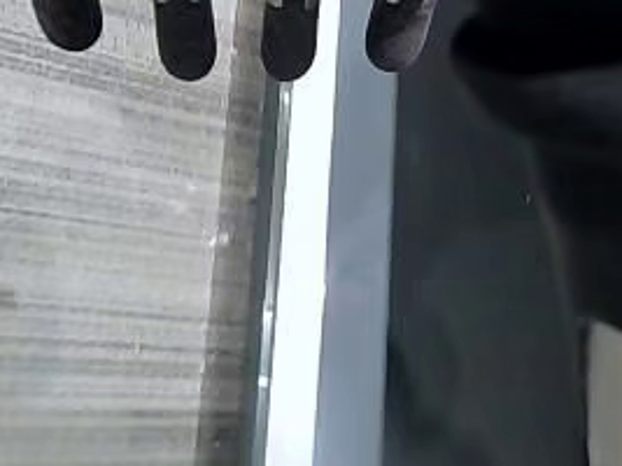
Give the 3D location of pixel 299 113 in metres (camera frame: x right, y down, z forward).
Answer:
(-0.008, -0.079, 0.473)

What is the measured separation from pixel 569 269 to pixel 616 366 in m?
0.01

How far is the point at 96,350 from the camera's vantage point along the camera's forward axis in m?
0.54

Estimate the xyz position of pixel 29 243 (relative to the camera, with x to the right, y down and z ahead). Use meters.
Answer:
(-0.204, 0.007, 0.523)

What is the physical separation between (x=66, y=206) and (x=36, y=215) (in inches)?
0.87

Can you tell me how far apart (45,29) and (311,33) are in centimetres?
6.3

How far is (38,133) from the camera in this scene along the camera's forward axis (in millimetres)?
524

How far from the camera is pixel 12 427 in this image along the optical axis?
0.52m

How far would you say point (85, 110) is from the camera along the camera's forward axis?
0.54 m

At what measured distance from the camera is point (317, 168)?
474mm

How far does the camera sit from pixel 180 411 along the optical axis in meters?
0.57

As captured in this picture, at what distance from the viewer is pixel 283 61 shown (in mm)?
189

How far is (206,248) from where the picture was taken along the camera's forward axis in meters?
0.58

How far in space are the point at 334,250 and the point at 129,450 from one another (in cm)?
23.2

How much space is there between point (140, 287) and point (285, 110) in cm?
18.5

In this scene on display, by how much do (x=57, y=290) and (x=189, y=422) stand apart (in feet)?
0.48

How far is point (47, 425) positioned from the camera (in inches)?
20.92

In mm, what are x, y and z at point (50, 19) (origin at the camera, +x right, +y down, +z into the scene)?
(-59, -48, 159)
